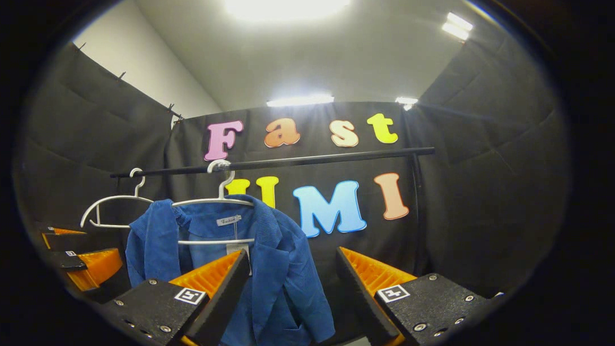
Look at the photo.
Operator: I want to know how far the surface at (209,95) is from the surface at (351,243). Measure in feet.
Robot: 10.1 ft
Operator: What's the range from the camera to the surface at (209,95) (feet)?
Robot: 8.0 ft
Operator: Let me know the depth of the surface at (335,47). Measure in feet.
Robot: 5.6 ft
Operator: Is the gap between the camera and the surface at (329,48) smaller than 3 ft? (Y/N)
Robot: N
